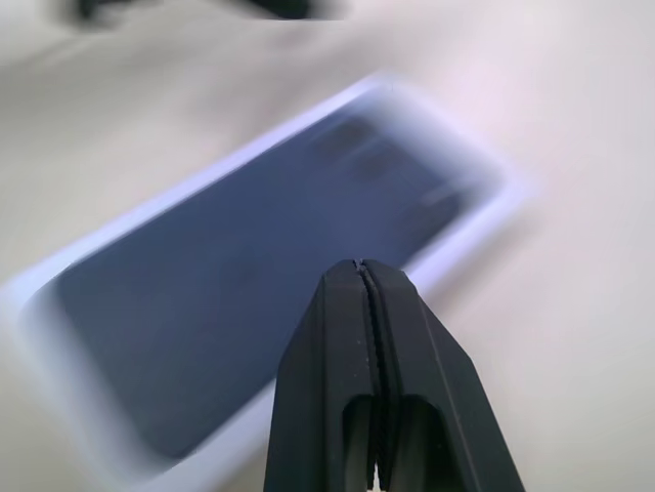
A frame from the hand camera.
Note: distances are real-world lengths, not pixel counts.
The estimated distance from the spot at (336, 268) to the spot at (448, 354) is 3.0 centimetres.
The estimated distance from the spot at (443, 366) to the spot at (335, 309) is 2.0 centimetres.
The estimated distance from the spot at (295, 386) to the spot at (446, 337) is 2.7 centimetres.
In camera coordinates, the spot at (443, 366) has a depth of 6.4 centimetres.
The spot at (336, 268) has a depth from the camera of 8.7 centimetres.
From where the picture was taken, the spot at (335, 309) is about 7.1 centimetres away.
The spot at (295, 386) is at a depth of 6.3 centimetres.
